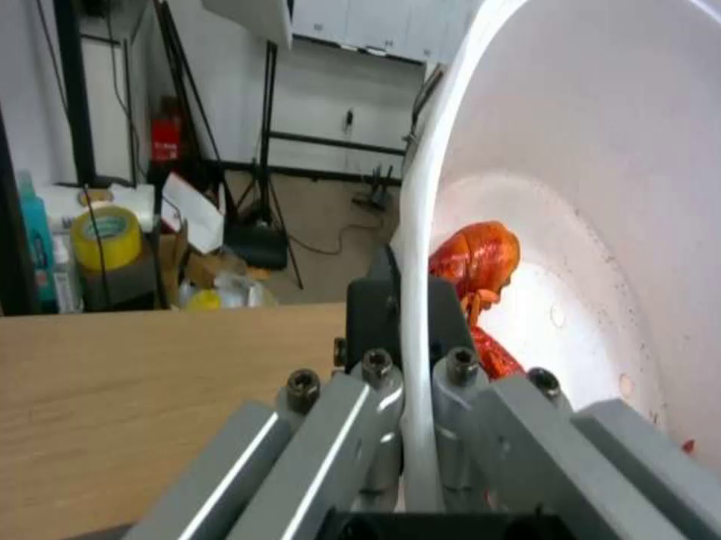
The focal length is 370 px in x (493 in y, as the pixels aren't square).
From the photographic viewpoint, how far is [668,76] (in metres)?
0.182

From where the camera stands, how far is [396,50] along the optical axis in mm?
2632

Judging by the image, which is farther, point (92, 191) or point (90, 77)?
point (90, 77)

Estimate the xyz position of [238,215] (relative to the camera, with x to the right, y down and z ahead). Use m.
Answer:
(-0.759, -0.257, 2.285)

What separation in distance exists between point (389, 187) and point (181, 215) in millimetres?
1888

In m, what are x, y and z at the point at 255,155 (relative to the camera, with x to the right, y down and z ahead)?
(-0.798, -0.659, 2.804)

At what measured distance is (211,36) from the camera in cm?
237.7

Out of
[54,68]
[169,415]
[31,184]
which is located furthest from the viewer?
[54,68]

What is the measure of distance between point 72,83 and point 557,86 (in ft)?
4.049

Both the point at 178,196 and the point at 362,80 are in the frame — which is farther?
the point at 362,80

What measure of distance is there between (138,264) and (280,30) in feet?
2.796

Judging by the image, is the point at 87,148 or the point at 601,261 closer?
the point at 601,261

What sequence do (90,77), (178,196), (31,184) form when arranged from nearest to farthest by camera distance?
(31,184)
(90,77)
(178,196)

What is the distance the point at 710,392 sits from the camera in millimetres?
200

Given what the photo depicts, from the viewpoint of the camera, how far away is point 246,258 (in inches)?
79.59

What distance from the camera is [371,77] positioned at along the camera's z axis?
2807 mm

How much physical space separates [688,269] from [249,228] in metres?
2.096

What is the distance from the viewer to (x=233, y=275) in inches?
68.50

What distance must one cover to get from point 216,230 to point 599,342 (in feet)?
5.857

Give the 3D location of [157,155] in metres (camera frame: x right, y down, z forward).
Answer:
(-1.246, -0.530, 2.249)

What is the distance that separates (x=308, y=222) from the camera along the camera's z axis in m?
2.568

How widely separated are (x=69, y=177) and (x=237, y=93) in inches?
65.37

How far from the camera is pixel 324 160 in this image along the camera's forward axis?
296.6cm
